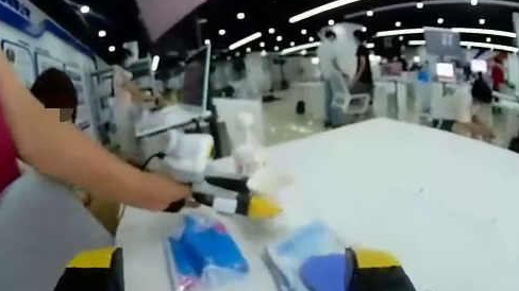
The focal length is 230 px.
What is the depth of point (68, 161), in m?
0.254
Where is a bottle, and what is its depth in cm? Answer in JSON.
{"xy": [249, 152], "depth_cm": 41.4}
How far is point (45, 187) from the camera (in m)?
0.273
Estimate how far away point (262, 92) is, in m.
5.280
